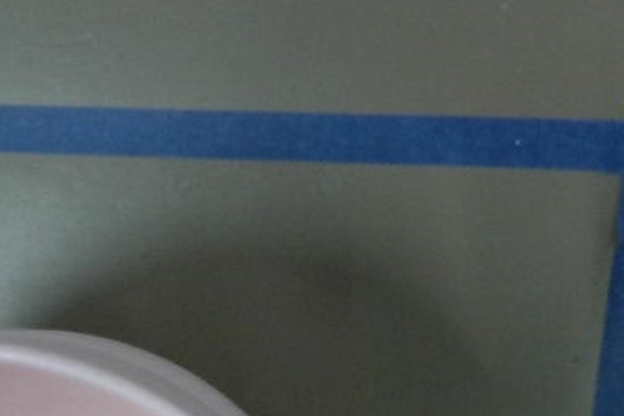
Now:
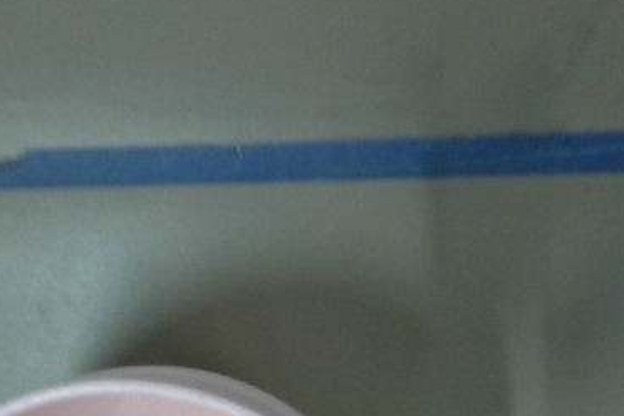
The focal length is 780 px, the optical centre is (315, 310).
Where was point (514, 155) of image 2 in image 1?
out of view
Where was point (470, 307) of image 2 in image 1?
out of view
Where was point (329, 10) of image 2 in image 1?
out of view
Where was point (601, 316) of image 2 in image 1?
out of view
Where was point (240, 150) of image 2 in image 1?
out of view
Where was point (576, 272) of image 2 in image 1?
out of view
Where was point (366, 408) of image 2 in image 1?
out of view
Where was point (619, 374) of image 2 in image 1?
out of view
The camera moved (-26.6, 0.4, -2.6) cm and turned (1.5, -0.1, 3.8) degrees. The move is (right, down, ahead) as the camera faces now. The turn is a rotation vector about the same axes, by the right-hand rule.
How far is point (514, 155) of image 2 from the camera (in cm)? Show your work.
In image 1: out of view, so can't triangulate
Depth ~ 20.5 cm
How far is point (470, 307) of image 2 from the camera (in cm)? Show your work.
In image 1: out of view, so can't triangulate
Depth ~ 21.6 cm
